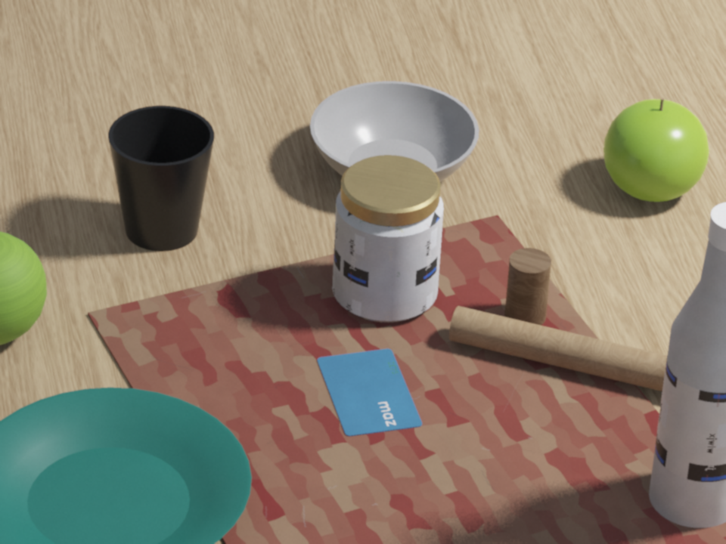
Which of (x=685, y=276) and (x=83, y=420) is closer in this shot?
(x=83, y=420)

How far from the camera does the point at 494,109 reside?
225.8cm

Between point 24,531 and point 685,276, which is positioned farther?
point 685,276

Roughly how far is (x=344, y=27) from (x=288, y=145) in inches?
7.01

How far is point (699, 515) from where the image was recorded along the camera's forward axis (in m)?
1.864

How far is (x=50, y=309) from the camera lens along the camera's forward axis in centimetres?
203.2

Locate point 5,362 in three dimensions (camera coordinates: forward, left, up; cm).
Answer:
(198.2, 24.8, -6.3)

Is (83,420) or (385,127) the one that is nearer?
(83,420)

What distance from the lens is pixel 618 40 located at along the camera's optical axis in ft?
7.700

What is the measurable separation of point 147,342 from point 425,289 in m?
0.200

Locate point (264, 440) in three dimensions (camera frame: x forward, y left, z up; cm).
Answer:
(192.4, 6.7, -11.3)

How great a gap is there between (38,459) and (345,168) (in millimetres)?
371

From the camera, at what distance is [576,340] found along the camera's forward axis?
1.983 meters

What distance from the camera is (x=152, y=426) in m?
1.911

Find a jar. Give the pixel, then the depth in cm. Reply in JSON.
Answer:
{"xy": [387, 239], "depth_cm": 197.9}

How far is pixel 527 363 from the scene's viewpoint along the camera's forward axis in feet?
6.565

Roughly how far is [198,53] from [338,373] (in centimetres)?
42.4

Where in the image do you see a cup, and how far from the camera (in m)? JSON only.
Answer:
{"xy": [161, 174], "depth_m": 2.037}

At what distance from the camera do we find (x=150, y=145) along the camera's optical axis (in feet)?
6.900
